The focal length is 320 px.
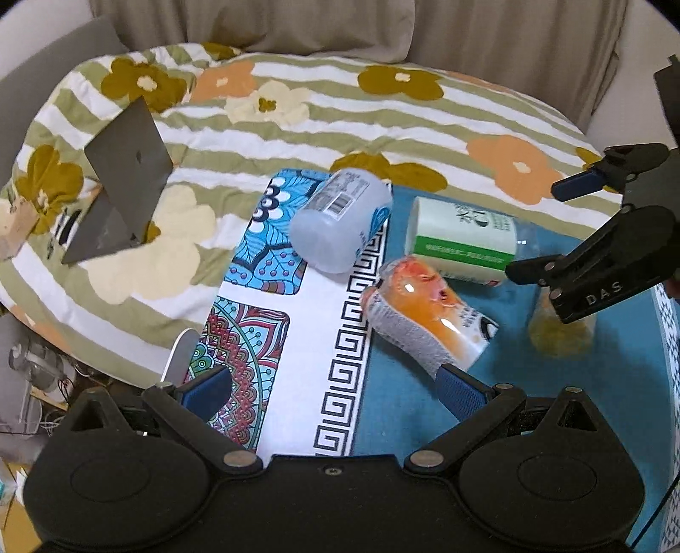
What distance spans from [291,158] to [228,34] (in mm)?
984

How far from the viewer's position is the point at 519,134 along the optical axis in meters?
0.720

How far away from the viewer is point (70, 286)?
47.6 cm

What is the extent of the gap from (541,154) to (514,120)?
164 mm

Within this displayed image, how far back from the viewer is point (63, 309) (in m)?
0.485

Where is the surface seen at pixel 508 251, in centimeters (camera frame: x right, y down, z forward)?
(13.4, -3.4, 21.7)

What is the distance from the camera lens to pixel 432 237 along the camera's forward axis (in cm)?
22.3

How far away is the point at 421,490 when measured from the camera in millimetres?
52

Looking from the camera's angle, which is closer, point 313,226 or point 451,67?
point 313,226

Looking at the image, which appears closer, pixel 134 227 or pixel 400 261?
pixel 400 261

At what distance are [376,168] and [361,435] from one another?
0.559 meters

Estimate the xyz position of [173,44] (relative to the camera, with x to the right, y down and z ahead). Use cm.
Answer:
(-65.7, -102.5, 86.0)

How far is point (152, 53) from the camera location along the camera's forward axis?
0.785 m

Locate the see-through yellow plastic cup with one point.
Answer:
(556, 336)

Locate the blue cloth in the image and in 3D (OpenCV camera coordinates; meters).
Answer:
[408, 409], at (0.054, 0.082, 0.215)

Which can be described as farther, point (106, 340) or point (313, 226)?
point (106, 340)

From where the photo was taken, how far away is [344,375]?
0.743 feet

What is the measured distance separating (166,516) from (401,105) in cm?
92.6

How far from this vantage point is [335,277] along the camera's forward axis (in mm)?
267
